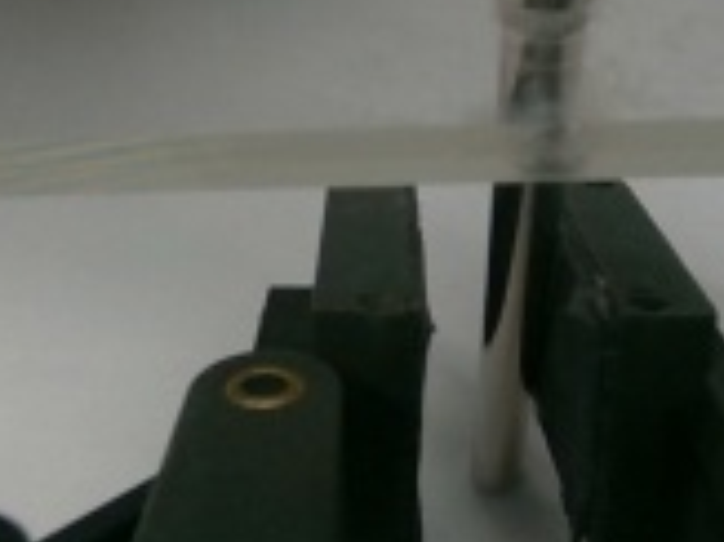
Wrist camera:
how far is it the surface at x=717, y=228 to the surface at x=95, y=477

8.7 cm

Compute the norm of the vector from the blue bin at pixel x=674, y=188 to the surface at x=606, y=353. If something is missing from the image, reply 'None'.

None

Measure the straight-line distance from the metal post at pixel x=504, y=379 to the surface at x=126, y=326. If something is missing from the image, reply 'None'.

6.1 cm

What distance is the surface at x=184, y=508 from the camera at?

5.9 cm

